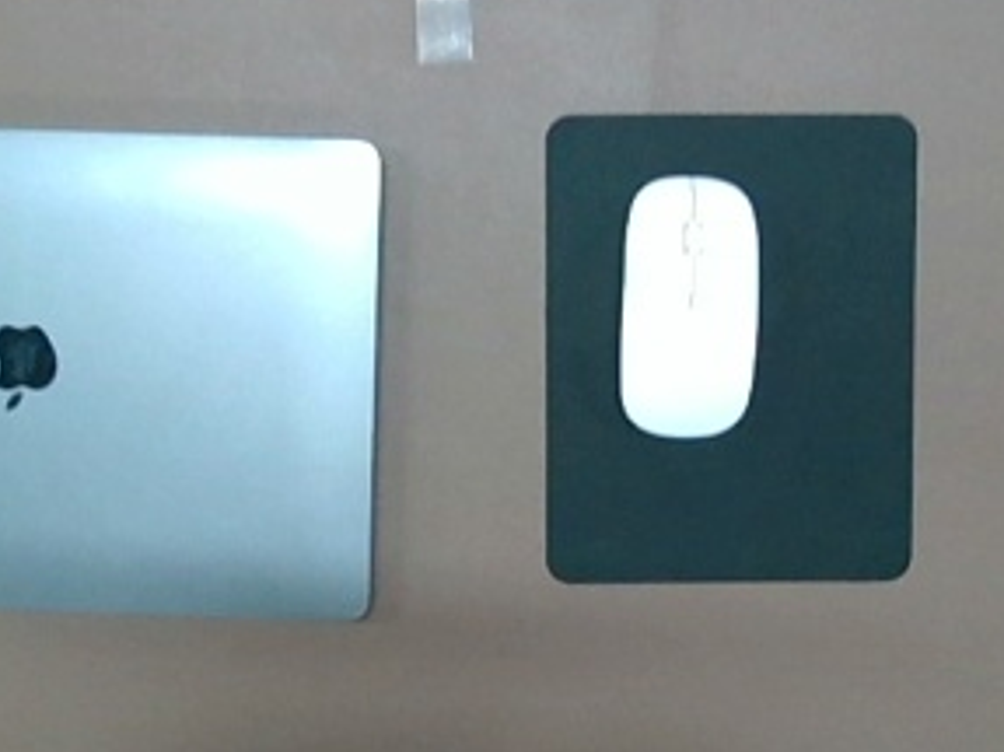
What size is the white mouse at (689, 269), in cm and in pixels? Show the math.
Physical size: about 11.6 cm
Edge pixels: (689, 176), (689, 438)
Size in the image = 438 - 176 = 262 px
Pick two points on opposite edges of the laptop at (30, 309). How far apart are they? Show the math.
Physical size: about 20.8 cm
Edge pixels: (21, 606), (36, 130)
Size in the image = sqrt((36 - 21)^2 + (606 - 130)^2) = 476 px
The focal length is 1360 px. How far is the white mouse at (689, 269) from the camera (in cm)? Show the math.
Distance = focal length * physical size / size in the image = 1360 * 11.6 / 262 = 60.2 cm
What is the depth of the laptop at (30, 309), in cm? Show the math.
Distance = focal length * physical size / size in the image = 1360 * 20.8 / 476 = 59.4 cm
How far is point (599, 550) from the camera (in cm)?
60.4
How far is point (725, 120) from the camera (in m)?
0.59
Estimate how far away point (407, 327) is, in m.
0.60
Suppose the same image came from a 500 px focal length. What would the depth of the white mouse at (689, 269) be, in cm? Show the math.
Distance = focal length * physical size / size in the image = 500 * 11.6 / 262 = 22.1 cm
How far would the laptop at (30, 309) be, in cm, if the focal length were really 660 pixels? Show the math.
Distance = focal length * physical size / size in the image = 660 * 20.8 / 476 = 28.8 cm
